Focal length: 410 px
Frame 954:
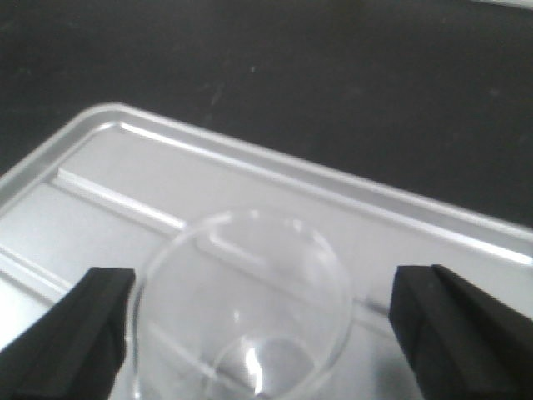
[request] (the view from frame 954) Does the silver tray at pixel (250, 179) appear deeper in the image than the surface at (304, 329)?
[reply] Yep.
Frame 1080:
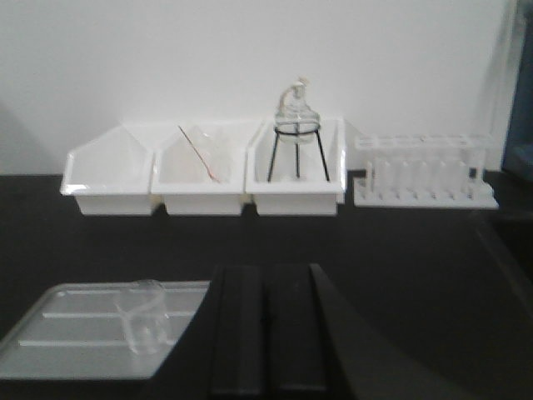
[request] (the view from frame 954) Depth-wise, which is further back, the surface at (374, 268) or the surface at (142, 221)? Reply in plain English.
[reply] The surface at (142, 221), by depth.
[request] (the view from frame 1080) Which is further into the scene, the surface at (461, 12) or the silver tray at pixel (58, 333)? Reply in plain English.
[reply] It would be the surface at (461, 12).
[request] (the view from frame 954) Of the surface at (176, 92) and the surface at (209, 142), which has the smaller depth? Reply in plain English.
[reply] The surface at (209, 142) is closer to the camera.
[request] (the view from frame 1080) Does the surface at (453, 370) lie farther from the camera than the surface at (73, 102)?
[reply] Nope.
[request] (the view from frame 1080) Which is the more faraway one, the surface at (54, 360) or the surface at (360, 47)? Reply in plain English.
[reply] The surface at (360, 47) sits farther back.
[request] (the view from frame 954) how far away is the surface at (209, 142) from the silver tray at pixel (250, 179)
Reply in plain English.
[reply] About 3.8 cm, straight-line.
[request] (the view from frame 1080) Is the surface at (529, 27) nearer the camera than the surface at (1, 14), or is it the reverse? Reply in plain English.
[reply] I'd say the surface at (529, 27).
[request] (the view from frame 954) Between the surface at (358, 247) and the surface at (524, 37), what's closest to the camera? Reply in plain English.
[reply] Going with the surface at (358, 247).
